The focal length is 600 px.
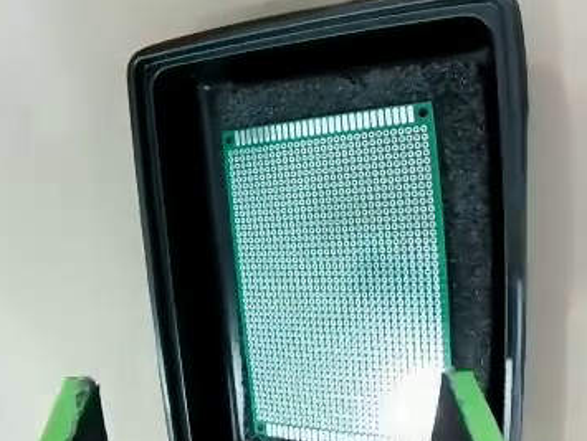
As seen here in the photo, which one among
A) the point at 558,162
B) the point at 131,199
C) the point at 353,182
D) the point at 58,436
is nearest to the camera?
the point at 58,436

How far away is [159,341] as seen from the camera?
0.221 metres

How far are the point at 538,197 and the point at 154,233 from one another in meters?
0.136

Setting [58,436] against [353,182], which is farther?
[353,182]

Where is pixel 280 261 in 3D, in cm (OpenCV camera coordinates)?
(-0.5, 1.5, 21.5)

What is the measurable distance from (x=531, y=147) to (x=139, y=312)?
0.601ft

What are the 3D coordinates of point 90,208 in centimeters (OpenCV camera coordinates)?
(-9.7, -0.6, 27.3)

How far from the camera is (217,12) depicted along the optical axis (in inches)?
8.93

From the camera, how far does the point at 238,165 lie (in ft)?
0.718

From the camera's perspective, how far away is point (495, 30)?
0.156 meters

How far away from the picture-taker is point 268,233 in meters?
0.216

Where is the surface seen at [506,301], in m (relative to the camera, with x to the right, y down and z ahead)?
(0.063, 0.024, 0.167)

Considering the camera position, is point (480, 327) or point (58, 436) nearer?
point (58, 436)

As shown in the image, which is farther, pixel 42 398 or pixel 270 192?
pixel 42 398

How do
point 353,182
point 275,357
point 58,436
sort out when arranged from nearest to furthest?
point 58,436 → point 353,182 → point 275,357

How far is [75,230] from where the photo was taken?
0.279m

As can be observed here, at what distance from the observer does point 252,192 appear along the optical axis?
217mm

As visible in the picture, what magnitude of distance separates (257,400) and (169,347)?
4.1 cm

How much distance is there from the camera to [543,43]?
175 mm

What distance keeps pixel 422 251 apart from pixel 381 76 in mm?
59

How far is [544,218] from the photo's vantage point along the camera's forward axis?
0.600 feet

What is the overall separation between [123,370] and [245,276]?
100mm
